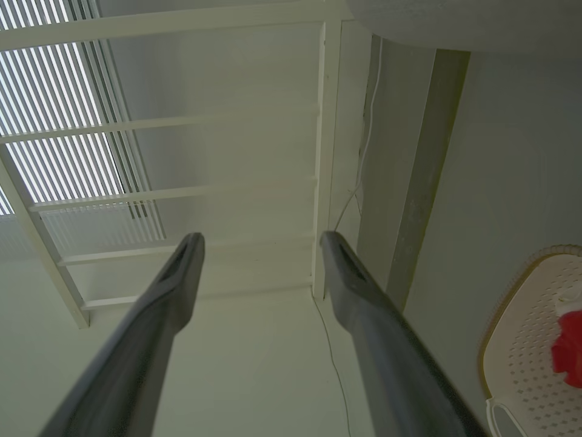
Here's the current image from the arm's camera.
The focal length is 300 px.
| point <324, 153> compared to point <6, 291>, nearer | point <324, 153> |
| point <191, 194> camera range (cm) | 76.8 |
| point <308, 254> distance to camera (cm) | 108.4 |
